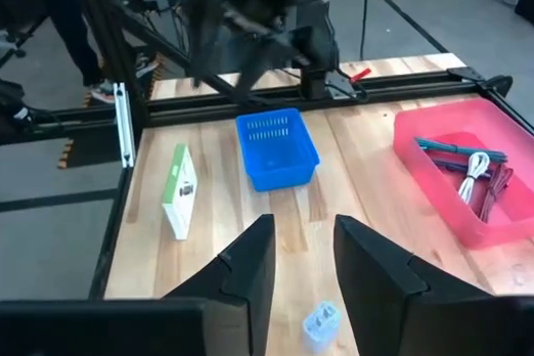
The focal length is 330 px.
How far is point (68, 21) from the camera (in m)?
2.064
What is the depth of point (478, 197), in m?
0.516
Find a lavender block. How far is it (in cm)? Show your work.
Pixel: (322, 322)
Endpoints: (307, 340), (339, 308)
Apparent size = √((339 − 307)² + (340 − 308)²) = 45 px
Real size ≈ 4.8 cm
Distance from the camera = focal length × real size ÷ apparent size = 330 × 4.8 ÷ 45 = 35.2 cm
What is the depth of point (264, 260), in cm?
7.4
